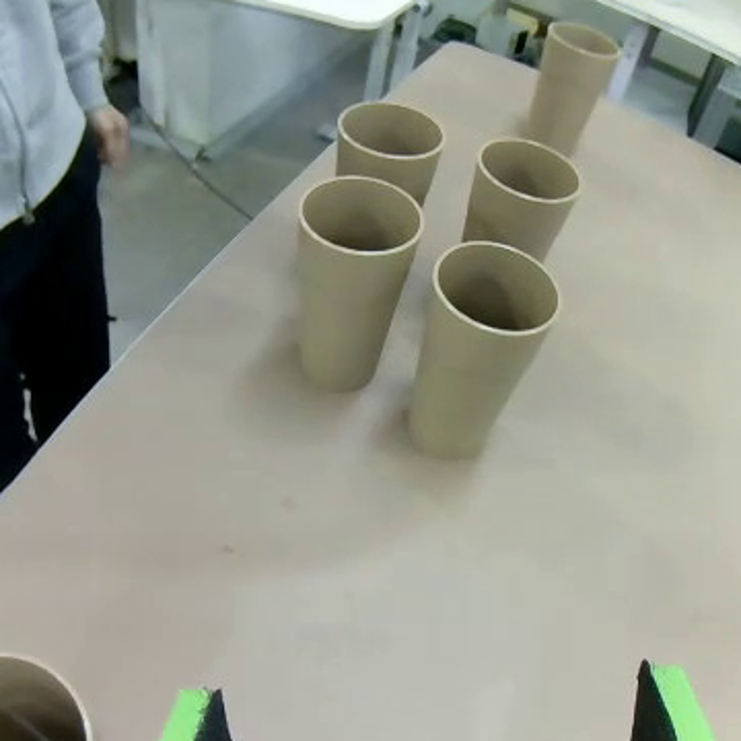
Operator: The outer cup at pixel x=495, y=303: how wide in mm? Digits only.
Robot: 75
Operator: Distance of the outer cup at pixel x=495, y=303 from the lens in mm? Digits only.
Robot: 534
